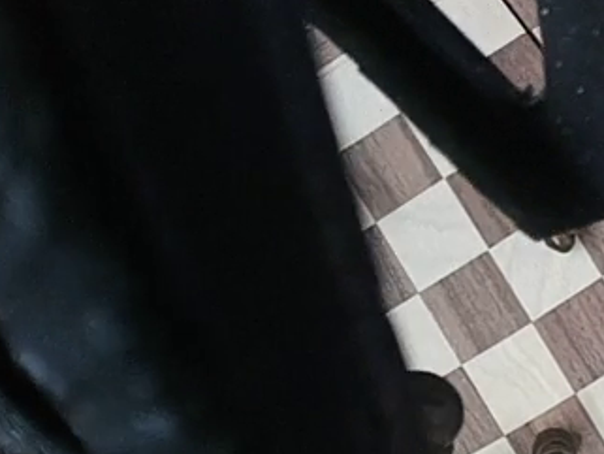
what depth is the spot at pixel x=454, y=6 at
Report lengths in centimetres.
24 centimetres

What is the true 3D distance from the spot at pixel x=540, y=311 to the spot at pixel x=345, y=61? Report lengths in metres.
0.12 metres

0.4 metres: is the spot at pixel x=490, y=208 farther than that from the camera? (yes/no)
no

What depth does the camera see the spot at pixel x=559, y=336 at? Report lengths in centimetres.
21 centimetres

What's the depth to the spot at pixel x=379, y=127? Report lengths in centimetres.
24 centimetres

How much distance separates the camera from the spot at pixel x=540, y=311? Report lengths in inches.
8 inches

